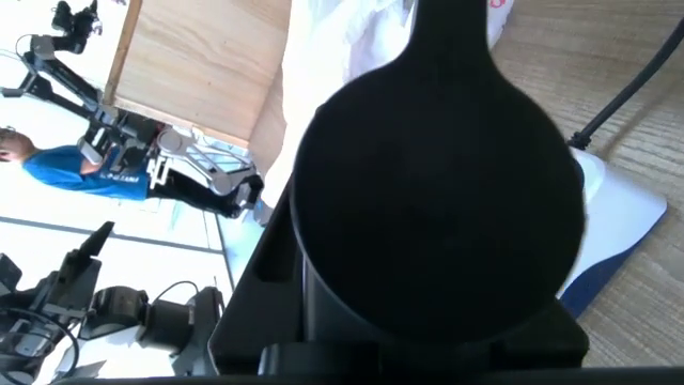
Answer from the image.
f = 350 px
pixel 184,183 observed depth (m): 2.2
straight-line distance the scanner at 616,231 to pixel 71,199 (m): 2.8
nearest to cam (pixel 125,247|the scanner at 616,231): scanner at 616,231
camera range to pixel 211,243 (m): 2.5
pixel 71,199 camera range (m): 2.2
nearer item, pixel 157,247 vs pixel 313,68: pixel 313,68
